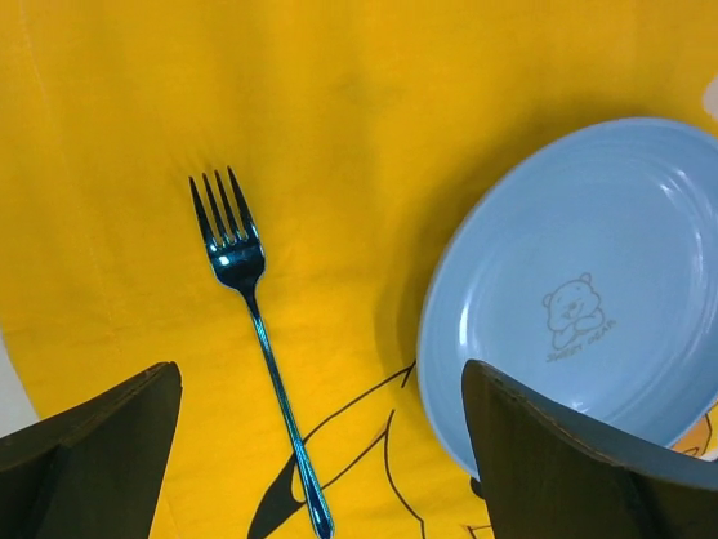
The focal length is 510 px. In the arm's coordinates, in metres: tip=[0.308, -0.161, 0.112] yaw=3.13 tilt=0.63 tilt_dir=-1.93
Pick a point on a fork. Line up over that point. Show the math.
Fork: at (236, 250)
Where the gripper would land: (273, 299)
Error right in the image ≈ -0.016 m
Error up in the image ≈ 0.024 m
Image right, in the arm's axes = (cos(yaw), sin(yaw)) = (cos(3.13), sin(3.13)) = (-1.000, 0.012)
Image up, in the arm's axes = (-sin(yaw), cos(yaw)) = (-0.012, -1.000)
Move = error right * image right + error up * image up = -0.016 * (-1.000, 0.012) + 0.024 * (-0.012, -1.000) = (0.016, -0.024) m
Goal = tip + move = (0.308, -0.161) + (0.016, -0.024) = (0.324, -0.185) m
Length of the move = sqrt(0.016^2 + (-0.024)^2) = 0.029 m
Lined up before moving (within 0.02 m)? 0.029 >= 0.02, so no
